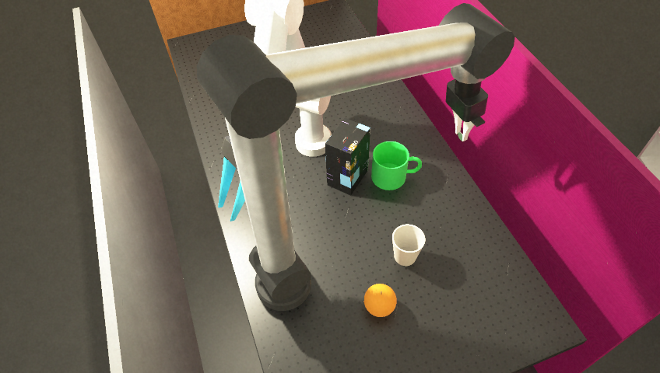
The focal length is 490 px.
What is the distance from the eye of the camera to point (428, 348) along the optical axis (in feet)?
3.308

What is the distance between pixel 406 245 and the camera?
114.2 cm

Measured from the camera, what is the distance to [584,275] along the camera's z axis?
1202mm

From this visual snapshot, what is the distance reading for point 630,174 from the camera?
0.971m

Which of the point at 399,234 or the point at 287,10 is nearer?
the point at 287,10

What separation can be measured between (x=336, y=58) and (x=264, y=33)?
236 mm

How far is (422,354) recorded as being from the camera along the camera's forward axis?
3.284 feet

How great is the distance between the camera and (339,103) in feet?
4.760

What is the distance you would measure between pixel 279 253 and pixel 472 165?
88.0 centimetres

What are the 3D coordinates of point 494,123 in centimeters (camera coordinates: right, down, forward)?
(46.6, -17.7, 137.7)

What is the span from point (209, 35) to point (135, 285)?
94.0 cm

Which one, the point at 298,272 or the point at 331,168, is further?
the point at 331,168

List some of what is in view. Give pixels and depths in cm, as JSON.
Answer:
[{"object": "mug", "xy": [391, 159], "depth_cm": 128.9}, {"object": "cup", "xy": [407, 242], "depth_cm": 113.6}, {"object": "box", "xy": [347, 155], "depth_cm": 112.8}]

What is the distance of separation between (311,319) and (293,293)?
7.5 centimetres

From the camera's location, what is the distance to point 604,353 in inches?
48.49

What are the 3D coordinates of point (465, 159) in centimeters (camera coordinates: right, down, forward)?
(44.8, -8.9, 160.4)

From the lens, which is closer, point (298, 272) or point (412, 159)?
point (298, 272)

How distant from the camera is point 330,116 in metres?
1.421
